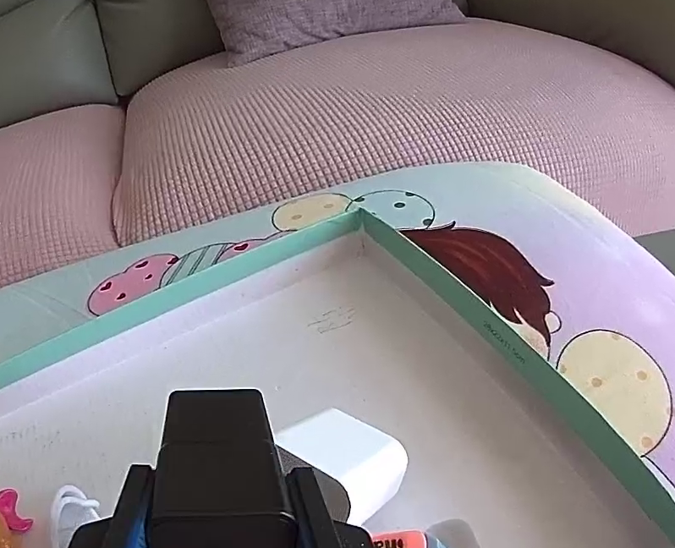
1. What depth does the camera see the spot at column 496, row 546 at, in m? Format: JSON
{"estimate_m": 0.164}
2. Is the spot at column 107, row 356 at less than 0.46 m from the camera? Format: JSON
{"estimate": true}
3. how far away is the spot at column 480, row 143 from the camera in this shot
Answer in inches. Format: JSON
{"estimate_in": 18.5}
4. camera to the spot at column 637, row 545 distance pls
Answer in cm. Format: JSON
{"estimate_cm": 15.3}
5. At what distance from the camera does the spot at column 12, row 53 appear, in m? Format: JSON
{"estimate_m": 0.715}
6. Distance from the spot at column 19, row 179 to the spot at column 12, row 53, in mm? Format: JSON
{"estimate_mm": 401}
